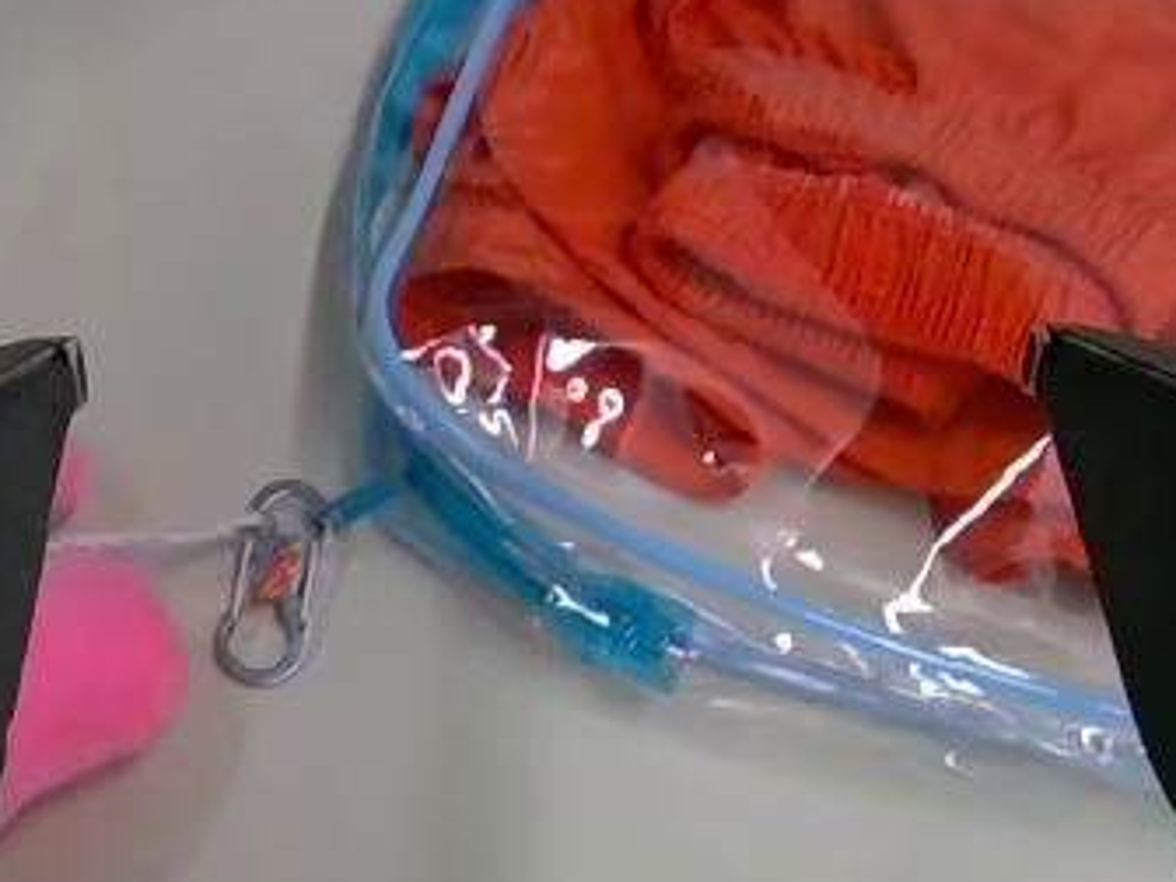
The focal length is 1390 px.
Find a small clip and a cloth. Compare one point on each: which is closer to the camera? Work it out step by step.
Small clip: at (281, 551), depth ≈ 23.2 cm
Cloth: at (855, 113), depth ≈ 26.7 cm
Comparison: 23.2 < 26.7
Closer to the camera: small clip
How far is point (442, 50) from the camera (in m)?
0.277
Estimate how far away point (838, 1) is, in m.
0.291
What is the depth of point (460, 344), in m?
0.249
